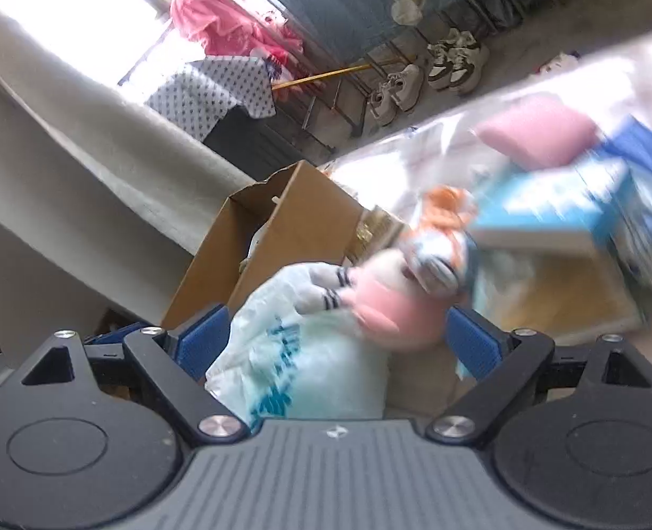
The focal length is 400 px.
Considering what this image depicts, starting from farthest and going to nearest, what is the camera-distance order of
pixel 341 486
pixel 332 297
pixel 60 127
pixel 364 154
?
pixel 60 127 → pixel 364 154 → pixel 332 297 → pixel 341 486

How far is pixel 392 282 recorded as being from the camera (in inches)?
12.19

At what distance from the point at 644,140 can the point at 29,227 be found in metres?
1.212

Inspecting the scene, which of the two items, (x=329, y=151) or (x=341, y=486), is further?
(x=329, y=151)

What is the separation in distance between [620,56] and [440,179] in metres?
0.273

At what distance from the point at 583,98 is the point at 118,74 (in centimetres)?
192.6

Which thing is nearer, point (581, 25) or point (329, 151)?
point (581, 25)

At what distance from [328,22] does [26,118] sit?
123.8 cm

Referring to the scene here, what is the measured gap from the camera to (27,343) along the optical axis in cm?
127.7

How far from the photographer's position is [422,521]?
4.1cm

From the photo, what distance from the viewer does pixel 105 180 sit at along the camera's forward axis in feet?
2.763

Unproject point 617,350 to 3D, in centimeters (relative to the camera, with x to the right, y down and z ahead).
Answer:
(6.7, 2.2, 7.3)

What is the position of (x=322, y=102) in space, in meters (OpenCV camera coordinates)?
(-0.022, -0.807, 1.878)

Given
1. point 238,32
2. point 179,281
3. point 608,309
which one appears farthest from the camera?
point 238,32

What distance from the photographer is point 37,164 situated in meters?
0.841

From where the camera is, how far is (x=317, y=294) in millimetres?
332

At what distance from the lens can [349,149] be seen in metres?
1.694

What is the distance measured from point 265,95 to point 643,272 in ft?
4.638

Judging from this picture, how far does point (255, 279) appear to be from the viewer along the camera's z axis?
1.573 feet

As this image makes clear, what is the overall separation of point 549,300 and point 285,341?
8.30 inches

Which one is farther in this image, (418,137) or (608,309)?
(418,137)

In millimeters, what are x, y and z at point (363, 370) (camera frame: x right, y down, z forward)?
(30, 86, 315)

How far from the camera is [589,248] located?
19.5cm
